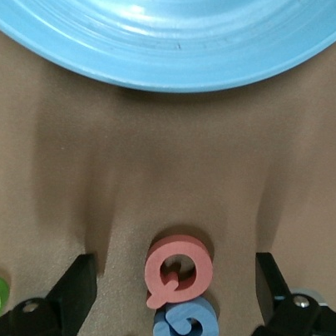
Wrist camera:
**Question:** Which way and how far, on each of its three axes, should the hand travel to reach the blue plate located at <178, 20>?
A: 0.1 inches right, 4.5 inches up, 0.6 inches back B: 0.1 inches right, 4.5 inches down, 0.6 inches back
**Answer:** A

